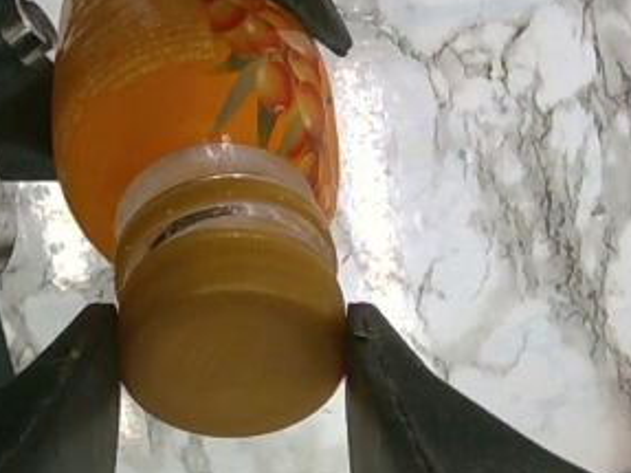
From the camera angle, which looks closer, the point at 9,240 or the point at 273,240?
the point at 9,240

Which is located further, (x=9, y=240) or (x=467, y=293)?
(x=467, y=293)

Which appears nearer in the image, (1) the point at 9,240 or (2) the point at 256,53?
(1) the point at 9,240

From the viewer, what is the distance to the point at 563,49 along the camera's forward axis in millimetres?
371

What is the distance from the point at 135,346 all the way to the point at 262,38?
6.6cm

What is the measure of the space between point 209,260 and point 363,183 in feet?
0.82

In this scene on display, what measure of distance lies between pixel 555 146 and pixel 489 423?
311mm

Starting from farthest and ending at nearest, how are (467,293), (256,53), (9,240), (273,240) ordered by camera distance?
(467,293)
(256,53)
(273,240)
(9,240)

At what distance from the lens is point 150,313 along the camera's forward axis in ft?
0.44

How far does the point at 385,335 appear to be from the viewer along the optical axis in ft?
0.40

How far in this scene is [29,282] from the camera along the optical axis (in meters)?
0.38

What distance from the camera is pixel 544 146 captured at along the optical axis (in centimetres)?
38.4

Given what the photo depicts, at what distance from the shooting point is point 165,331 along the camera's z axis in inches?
5.32

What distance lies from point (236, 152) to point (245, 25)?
29 mm

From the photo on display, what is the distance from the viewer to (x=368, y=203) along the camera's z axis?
384 mm

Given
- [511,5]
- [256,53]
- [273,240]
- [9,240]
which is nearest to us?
[9,240]

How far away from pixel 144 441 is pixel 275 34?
0.29 m

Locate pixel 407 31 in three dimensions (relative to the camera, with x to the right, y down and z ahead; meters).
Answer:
(0.038, -0.085, 0.360)

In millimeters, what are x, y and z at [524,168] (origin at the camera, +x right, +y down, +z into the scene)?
(92, -30, 386)

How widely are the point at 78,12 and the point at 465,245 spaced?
248 mm

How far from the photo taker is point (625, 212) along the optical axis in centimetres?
39.9

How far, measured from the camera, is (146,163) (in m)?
0.16

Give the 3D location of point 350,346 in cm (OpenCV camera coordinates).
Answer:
(0.5, 1.6, 12.5)
